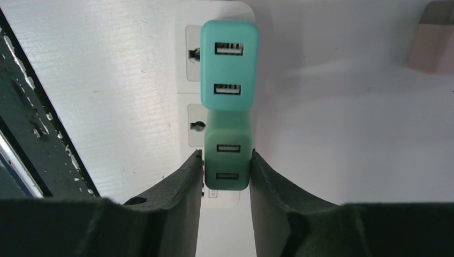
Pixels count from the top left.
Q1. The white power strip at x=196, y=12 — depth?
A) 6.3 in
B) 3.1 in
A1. A

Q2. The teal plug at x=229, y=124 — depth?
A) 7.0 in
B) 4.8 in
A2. B

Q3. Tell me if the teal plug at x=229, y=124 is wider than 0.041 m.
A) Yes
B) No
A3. B

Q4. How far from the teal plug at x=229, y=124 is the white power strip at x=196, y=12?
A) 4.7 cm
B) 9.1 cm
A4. B

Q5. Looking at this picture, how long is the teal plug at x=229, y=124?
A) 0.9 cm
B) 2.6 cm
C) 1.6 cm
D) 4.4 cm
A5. D

